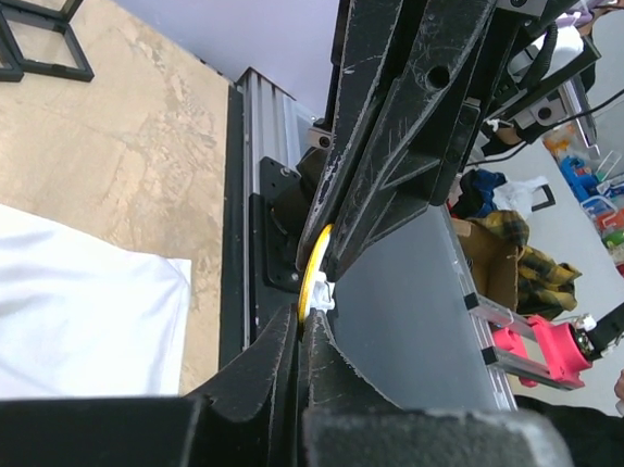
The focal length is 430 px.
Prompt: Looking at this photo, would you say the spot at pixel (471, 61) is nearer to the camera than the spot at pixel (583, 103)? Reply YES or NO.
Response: YES

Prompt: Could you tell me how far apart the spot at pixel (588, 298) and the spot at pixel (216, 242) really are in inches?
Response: about 89 inches

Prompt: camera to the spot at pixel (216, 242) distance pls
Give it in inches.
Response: about 18 inches

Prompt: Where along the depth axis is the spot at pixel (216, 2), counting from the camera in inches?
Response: about 24 inches

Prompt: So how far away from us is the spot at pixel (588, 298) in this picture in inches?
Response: about 83 inches

